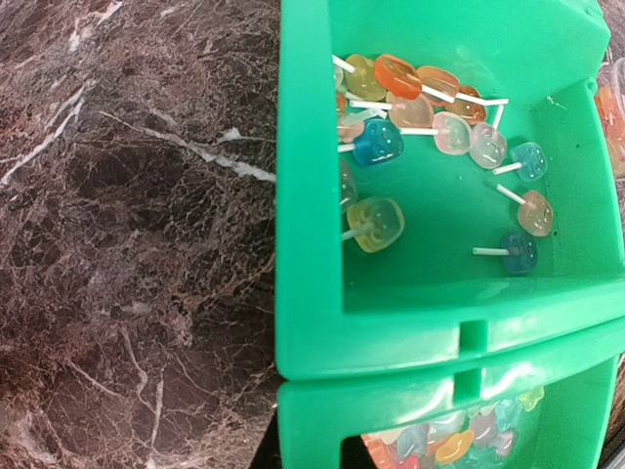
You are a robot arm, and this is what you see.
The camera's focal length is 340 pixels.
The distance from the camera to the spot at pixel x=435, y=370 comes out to 54 mm.
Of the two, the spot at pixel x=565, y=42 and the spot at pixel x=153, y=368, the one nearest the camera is the spot at pixel x=565, y=42.
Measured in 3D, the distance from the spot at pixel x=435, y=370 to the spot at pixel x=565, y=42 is 158 mm.
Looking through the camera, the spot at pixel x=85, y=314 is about 150 mm away.
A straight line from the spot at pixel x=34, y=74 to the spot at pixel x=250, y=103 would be 147 mm long.
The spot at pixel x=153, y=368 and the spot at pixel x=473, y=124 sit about 203 mm from each other.
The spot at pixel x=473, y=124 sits 144 mm from the camera.
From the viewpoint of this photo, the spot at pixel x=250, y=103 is 162 mm away.
